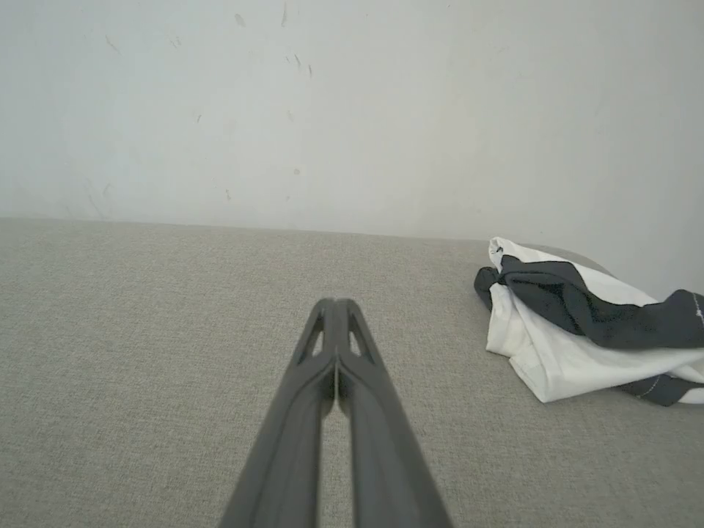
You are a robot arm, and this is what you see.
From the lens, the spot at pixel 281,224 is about 663mm away.
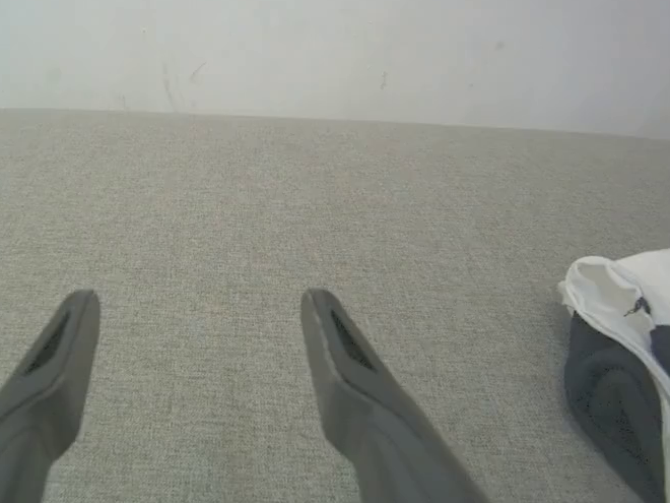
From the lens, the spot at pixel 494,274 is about 285mm away.
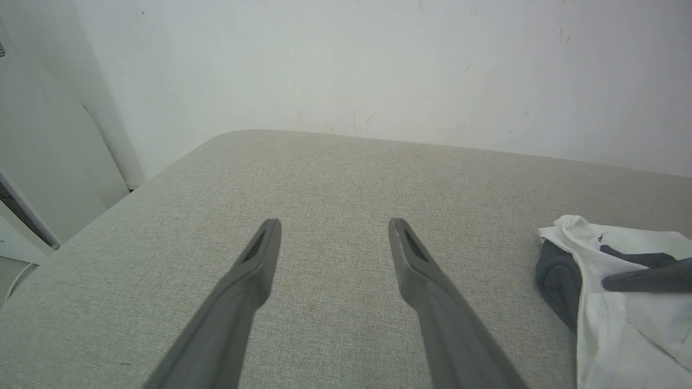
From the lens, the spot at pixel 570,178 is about 364mm away.
